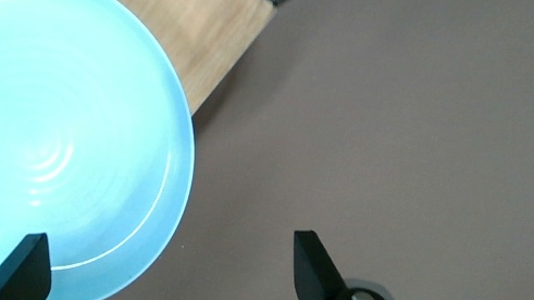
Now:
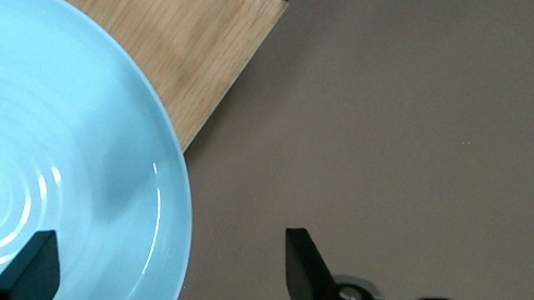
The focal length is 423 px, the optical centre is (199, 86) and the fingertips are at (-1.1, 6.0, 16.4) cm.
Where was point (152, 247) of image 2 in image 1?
[154, 202]
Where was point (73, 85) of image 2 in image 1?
[112, 61]
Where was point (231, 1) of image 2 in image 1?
[234, 5]
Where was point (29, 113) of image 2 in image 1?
[78, 80]
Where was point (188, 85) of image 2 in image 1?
[198, 65]
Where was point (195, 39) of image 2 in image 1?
[205, 31]
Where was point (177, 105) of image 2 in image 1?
[189, 81]
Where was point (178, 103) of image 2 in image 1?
[189, 79]
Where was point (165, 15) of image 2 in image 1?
[184, 12]
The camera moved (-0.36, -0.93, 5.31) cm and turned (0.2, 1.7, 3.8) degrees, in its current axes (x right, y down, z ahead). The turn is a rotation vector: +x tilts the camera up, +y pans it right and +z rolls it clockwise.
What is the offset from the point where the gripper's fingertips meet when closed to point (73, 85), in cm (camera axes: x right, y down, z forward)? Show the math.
In image 1: (112, 61)
Lens distortion: small
Without the rotation = (112, 61) rotated by (-0.2, -1.7, -3.8) degrees = (97, 69)
Shift in x = 97 - 73 = 24 px
Pixels from centre = 97 - 199 = -102 px
Depth = (focal length * move right - pixels from centre * move ahead) / shift = (423 * (-0.36) - (-102) * 5.31) / 24 = (-152.28 - (-541.62)) / 24 = 389.34 / 24 = 16.2 cm
Right of the camera = (x - centre x) * depth / focal length = (73 - 199) * 16.2 / 423 = -4.8 cm
Down from the camera = (y - centre y) * depth / focal length = (85 - 86) * 16.2 / 423 = 0.0 cm
Offset = (right, down, depth) - fingertips = (-4.8, 0.0, 16.2) - (-1.1, 6.0, 16.4) = (-3.7, -6.0, -0.2) cm
Between the fingers? no
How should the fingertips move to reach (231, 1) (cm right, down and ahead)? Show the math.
In image 1: (234, 5)
Lens distortion: small
Without the rotation = (234, 5) rotated by (-0.2, -1.7, -3.8) degrees = (216, 5)
Shift in x = 216 - 231 = -15 px
Pixels from centre = 216 - 199 = 17 px
Depth = (focal length * move right - pixels from centre * move ahead) / shift = (423 * (-0.36) - 17 * 5.31) / (-15) = (-152.28 - 90.27) / (-15) = -242.55 / (-15) = 16.2 cm
Right of the camera = (x - centre x) * depth / focal length = (231 - 199) * 16.2 / 423 = 1.2 cm
Down from the camera = (y - centre y) * depth / focal length = (1 - 86) * 16.2 / 423 = -3.3 cm
Offset = (right, down, depth) - fingertips = (1.2, -3.3, 16.2) - (-1.1, 6.0, 16.4) = (2.3, -9.3, -0.2) cm
Between the fingers? no
